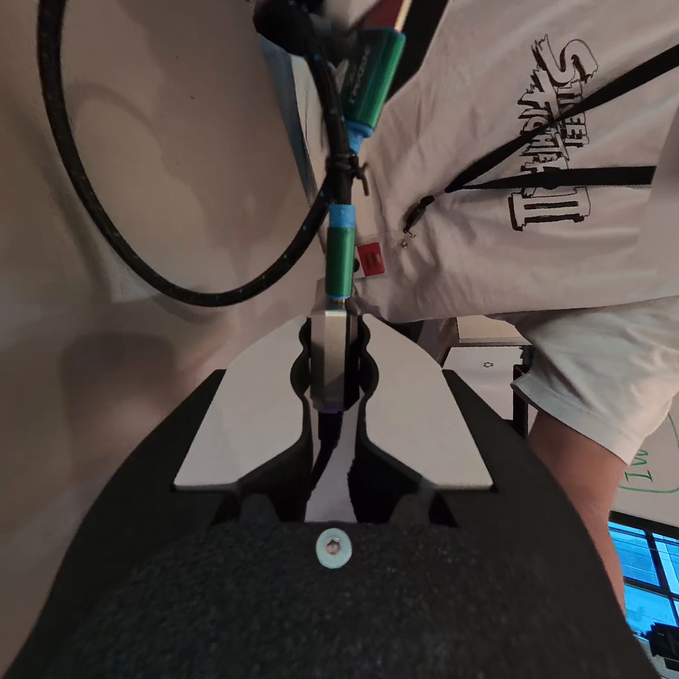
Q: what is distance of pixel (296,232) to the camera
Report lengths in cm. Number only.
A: 27.8
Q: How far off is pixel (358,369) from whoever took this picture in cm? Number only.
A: 11.7
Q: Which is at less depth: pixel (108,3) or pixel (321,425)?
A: pixel (321,425)
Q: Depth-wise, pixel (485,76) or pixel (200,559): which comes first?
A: pixel (200,559)
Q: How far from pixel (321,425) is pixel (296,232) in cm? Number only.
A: 20.8
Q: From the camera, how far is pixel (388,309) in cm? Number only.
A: 51.3
